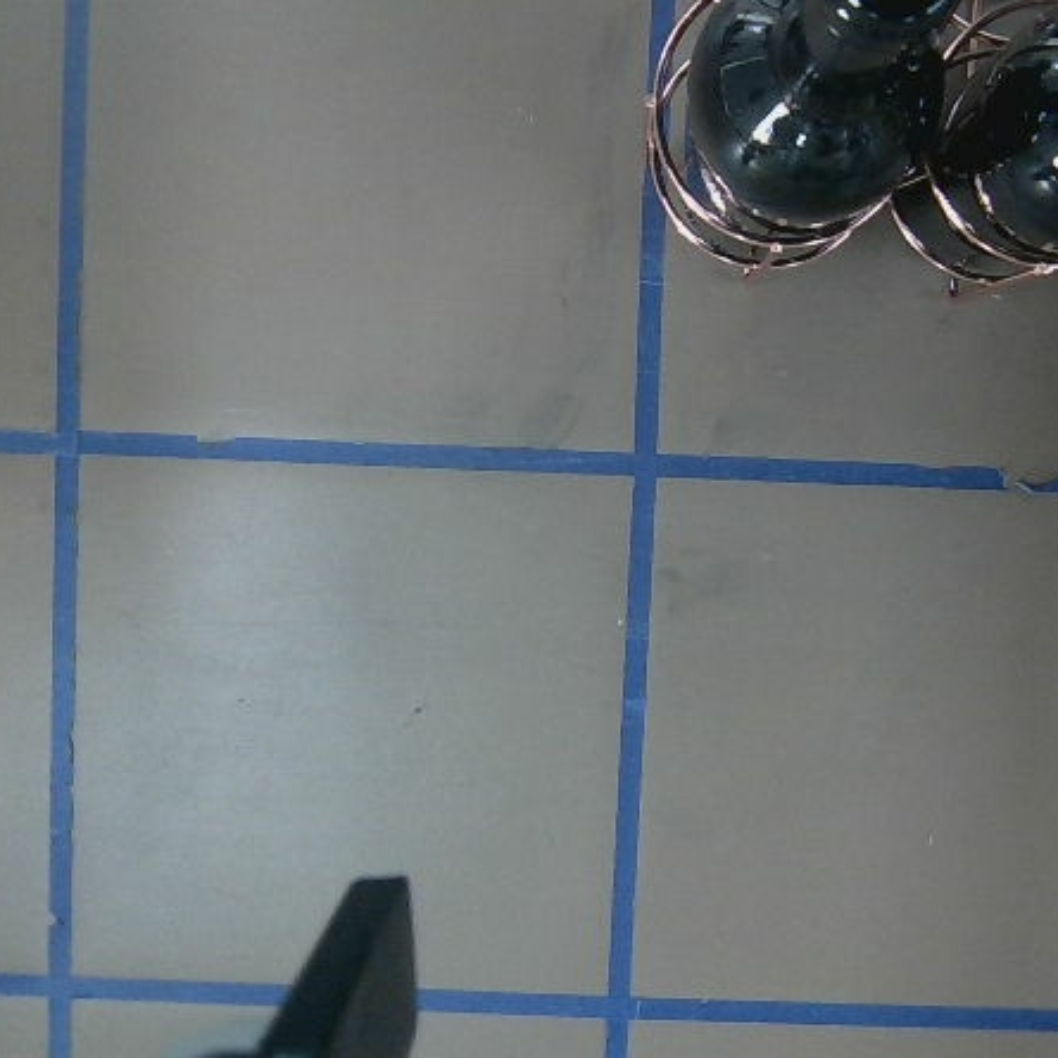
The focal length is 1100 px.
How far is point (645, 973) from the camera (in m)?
0.48
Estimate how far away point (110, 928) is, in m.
0.48
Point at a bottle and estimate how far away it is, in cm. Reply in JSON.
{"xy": [814, 60], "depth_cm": 25.9}
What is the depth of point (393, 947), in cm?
13.4
